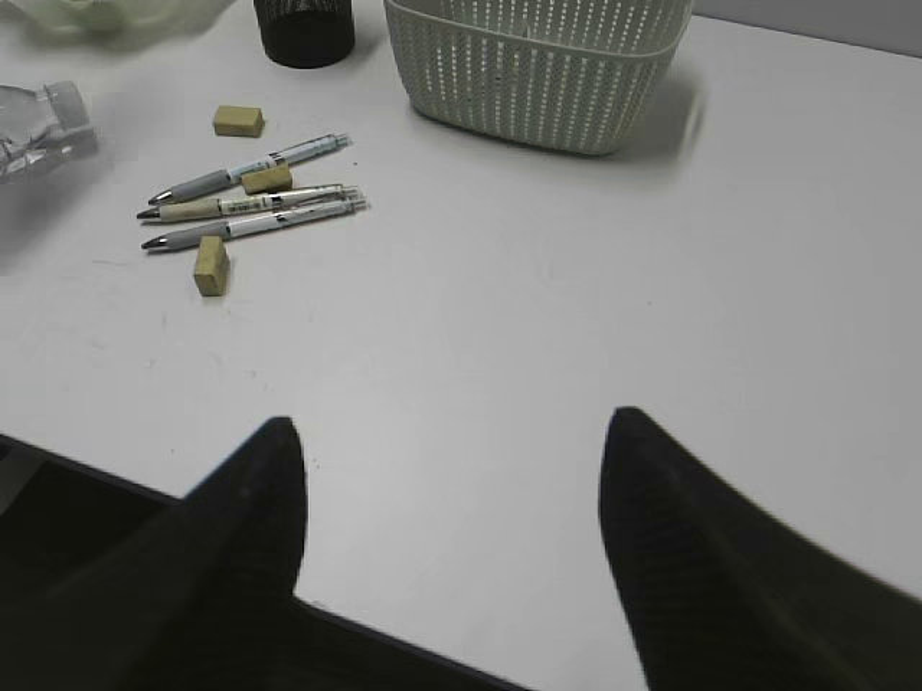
How should I move, left or right, to get my gripper in line with the grey pen @ (216, 180)?
[A] right
[B] left
=> [B]
How should I move, left or right, to get my gripper in line with the basket @ (562, 75)?
[A] right
[B] left
=> [A]
How should I move, left or right, to get my gripper in line with the tan eraser block @ (212, 265)?
[A] left
[B] right
=> [A]
How far does the hand have to reach forward to get level with the grey pen @ (216, 180)?
[A] 38.8 cm
[B] 177.1 cm
[C] 18.2 cm
[D] 82.9 cm
=> [A]
how much further does the gripper need to advance to be level with the basket @ (562, 75)
[A] 56.8 cm
[B] 38.3 cm
=> [B]
